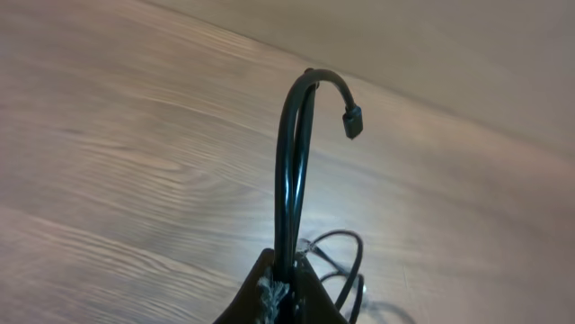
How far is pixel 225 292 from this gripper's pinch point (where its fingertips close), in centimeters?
32.4

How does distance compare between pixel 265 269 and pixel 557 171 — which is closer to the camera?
pixel 265 269

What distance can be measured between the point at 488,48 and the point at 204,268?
1.611 feet

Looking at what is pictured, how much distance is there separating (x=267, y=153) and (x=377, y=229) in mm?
203

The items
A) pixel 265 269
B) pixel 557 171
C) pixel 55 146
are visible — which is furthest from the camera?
pixel 557 171

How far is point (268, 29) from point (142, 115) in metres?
0.24

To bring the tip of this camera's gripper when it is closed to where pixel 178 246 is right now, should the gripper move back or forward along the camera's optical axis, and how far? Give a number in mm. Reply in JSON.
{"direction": "forward", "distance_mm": 291}

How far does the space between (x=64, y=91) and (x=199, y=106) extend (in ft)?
0.64

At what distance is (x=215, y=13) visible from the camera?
483 millimetres

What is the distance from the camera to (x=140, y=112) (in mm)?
436

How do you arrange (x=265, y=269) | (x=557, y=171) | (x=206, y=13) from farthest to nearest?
1. (x=557, y=171)
2. (x=206, y=13)
3. (x=265, y=269)

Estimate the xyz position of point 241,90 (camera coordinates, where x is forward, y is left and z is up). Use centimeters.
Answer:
(47.7, 7.7, 11.8)

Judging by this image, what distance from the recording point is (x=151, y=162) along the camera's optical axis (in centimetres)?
41.6

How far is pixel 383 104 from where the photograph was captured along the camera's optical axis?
0.52 metres

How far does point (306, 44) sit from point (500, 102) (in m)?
0.34

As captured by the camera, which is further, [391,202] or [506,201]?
[506,201]

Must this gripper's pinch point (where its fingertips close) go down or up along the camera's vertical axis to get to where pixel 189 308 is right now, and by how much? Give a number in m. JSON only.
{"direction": "down", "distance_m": 0.149}

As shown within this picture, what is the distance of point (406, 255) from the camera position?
0.44 m

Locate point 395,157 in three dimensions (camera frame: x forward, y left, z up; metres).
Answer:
(0.486, -0.179, 0.010)

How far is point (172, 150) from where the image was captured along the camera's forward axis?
16.78 inches

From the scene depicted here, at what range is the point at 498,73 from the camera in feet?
1.43

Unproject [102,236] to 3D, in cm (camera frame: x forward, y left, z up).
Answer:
(37.5, 24.0, -9.5)

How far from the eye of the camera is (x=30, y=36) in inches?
17.55

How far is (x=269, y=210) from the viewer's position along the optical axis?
422 mm

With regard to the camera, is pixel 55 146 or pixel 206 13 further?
pixel 206 13

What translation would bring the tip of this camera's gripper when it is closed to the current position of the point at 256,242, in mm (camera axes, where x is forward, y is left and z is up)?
(310, 43, -77)

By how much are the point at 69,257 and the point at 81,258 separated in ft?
0.04
